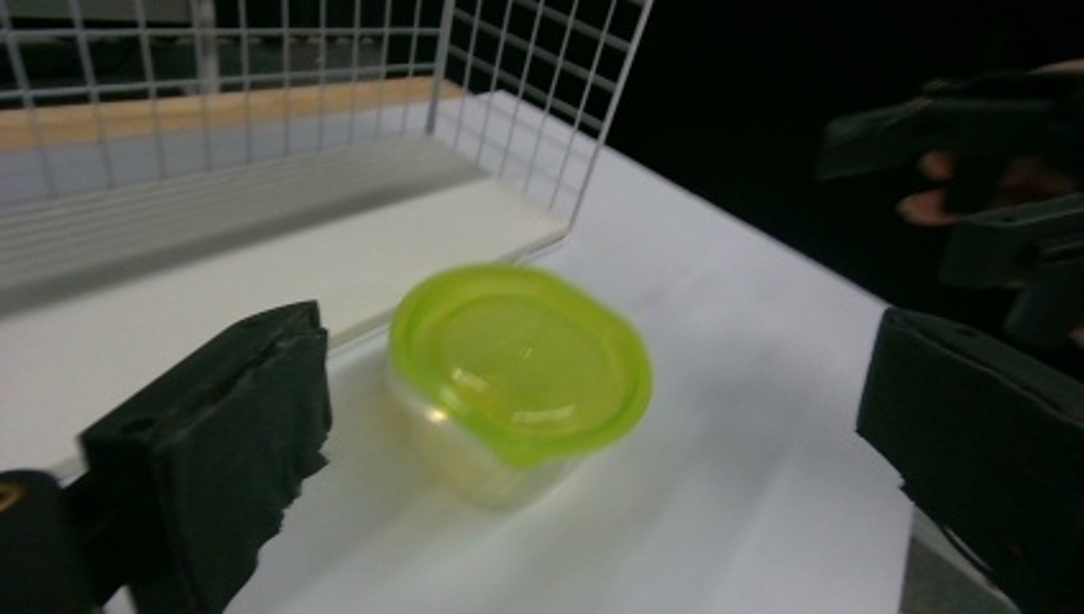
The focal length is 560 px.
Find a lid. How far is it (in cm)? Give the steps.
Location: (510, 349)
Endpoints: (426, 282), (619, 434)
Size in pixels = sqrt((619 - 426)**2 + (434 - 282)**2) = 246 px
Physical size ~ 10.0 cm
Depth = focal length * physical size / size in pixels = 560 * 10.0 / 246 = 22.8 cm
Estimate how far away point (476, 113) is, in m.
0.541
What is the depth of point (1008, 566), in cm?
6.5
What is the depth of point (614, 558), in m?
0.229
